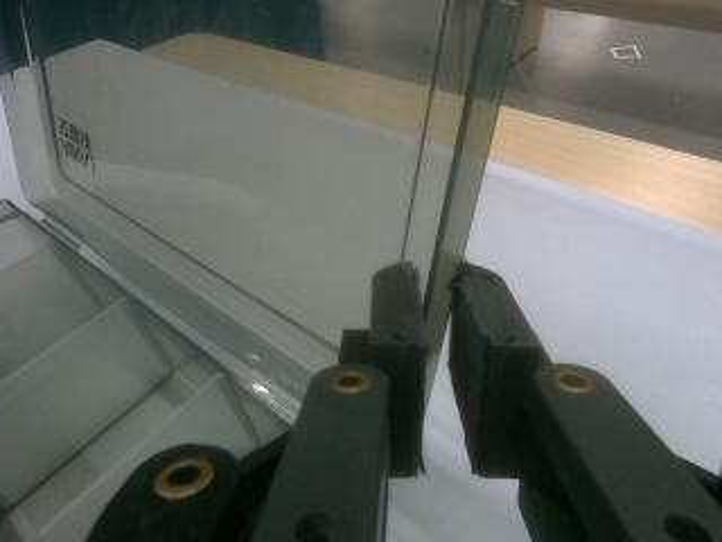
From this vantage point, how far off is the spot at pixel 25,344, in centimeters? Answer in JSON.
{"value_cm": 18.7}
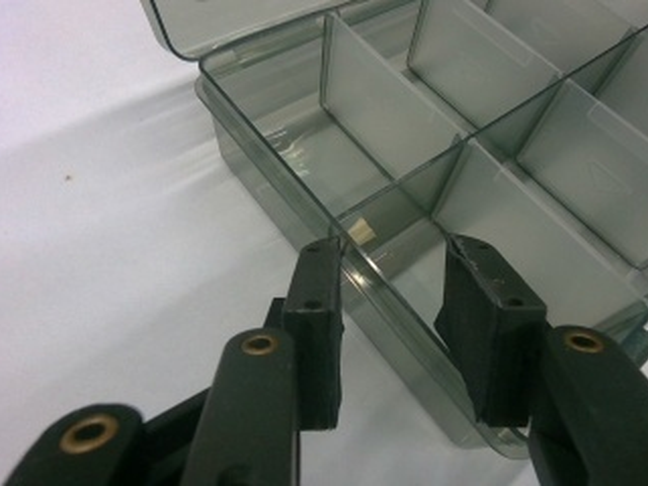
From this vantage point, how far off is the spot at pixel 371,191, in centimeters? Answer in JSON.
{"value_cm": 16.2}
